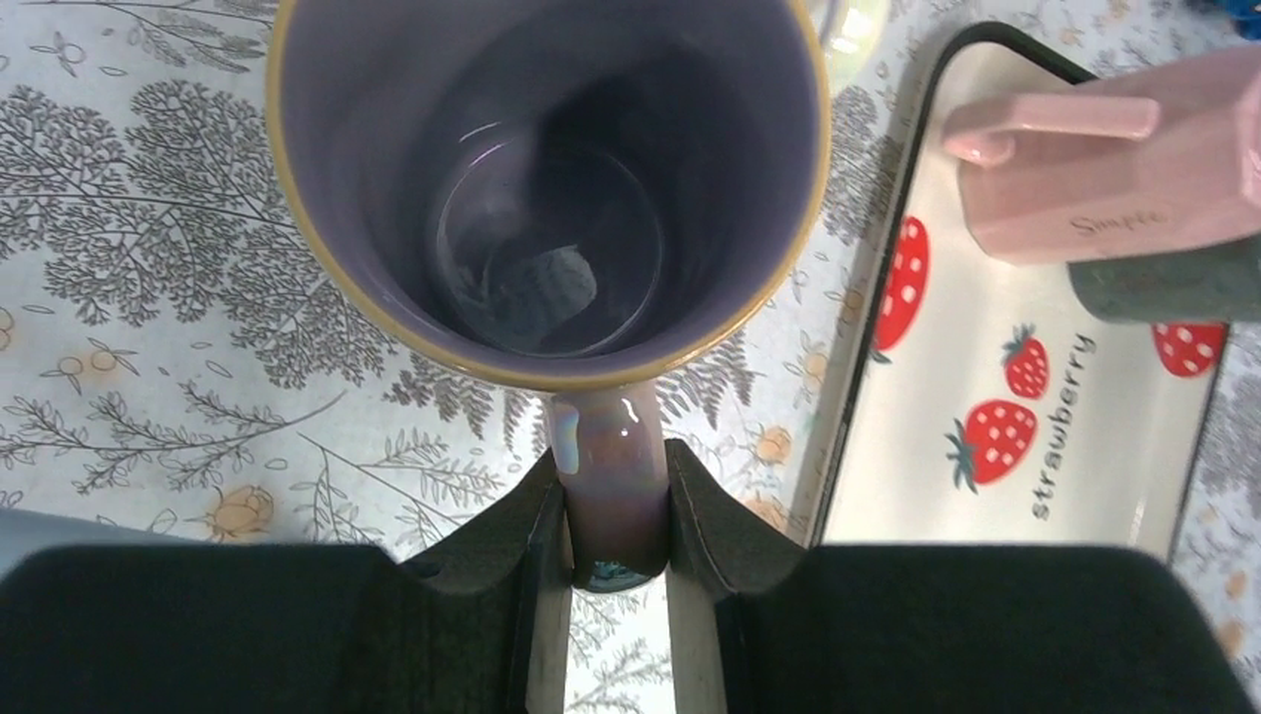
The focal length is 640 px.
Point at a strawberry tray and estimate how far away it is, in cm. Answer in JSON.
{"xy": [1022, 417], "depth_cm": 35.2}
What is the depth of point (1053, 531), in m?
0.369
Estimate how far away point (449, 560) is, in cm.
7.7
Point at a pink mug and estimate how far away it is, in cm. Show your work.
Location: (1110, 170)
Edge pixels: (1098, 80), (1134, 255)
Span in pixels = √((1134 - 1098)² + (255 - 80)²) = 179 px
Physical span ≈ 7.6 cm
Depth = focal length × physical span / span in pixels = 640 × 7.6 / 179 = 27.2 cm
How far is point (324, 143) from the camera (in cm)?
9.9
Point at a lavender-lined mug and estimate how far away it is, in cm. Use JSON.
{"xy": [553, 155], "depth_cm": 15.9}
